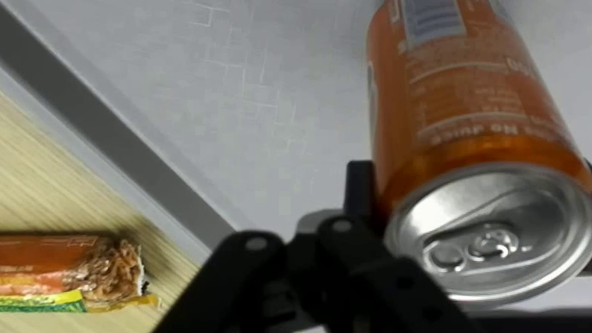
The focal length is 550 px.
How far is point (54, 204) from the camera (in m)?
0.29
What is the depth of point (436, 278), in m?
0.14
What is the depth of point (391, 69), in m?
0.16
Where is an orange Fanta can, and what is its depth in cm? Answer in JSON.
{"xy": [467, 70], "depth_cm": 14.1}
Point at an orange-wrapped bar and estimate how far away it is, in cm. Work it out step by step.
Position in the image: (27, 273)
Edge pixels: (27, 232), (28, 312)
Size in the image = √((28 − 27)² + (312 − 232)²) = 80 px
Real size ≈ 4.2 cm
Depth = focal length × real size / size in the image = 550 × 4.2 / 80 = 28.9 cm
